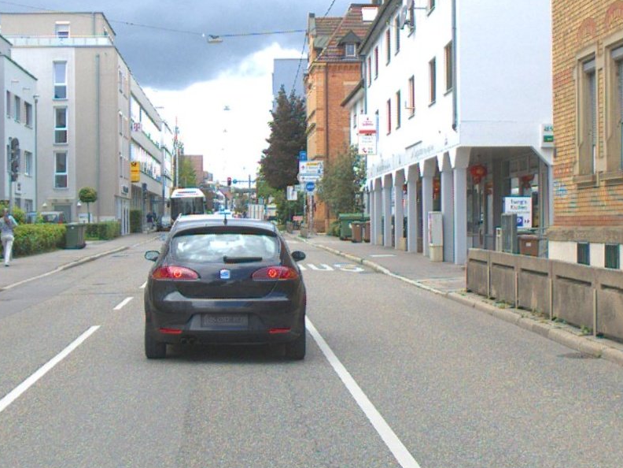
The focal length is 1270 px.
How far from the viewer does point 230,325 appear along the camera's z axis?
12.5 m

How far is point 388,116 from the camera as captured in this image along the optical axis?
53523mm

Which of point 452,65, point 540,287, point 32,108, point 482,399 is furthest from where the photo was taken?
point 32,108

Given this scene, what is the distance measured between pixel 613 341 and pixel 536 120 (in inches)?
798

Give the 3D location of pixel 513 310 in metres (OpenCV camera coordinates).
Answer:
(3.10, 1.11, 19.69)

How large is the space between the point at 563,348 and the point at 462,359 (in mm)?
1981

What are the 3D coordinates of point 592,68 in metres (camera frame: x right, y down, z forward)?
(4.85, -2.72, 22.06)

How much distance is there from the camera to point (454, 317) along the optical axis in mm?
19617

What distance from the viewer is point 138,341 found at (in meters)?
15.5

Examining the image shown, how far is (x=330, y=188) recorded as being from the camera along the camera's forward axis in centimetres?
7759

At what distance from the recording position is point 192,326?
41.6 feet

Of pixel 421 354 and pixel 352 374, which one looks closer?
pixel 352 374

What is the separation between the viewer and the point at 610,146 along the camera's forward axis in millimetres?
20899

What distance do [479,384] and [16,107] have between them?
204 ft

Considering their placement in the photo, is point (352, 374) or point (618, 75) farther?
point (618, 75)

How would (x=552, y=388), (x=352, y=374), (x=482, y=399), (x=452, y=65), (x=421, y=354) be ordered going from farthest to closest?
(x=452, y=65)
(x=421, y=354)
(x=352, y=374)
(x=552, y=388)
(x=482, y=399)

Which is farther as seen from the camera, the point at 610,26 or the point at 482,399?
the point at 610,26

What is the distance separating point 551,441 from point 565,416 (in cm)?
109

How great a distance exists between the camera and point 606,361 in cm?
1374

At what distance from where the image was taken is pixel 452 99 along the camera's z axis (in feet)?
118

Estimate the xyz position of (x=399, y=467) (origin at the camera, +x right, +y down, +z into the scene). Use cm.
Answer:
(54, 135, 775)

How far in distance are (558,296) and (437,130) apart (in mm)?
21737

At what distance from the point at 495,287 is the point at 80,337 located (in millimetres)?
8294
